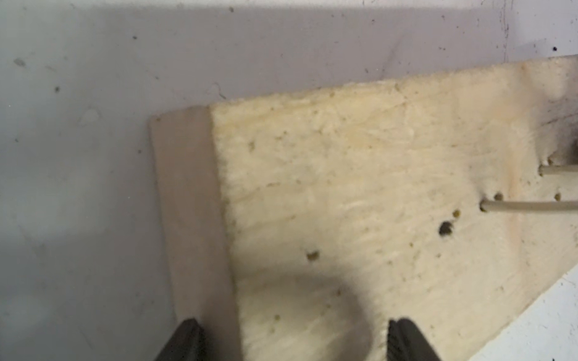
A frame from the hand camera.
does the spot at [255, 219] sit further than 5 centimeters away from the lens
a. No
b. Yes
b
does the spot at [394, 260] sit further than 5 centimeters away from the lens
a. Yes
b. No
a
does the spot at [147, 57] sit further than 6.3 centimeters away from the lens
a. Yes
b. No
a
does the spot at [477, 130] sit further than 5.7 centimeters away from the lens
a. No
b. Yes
b
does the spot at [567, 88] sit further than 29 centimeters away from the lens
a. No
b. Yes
a
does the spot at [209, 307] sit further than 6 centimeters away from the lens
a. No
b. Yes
b
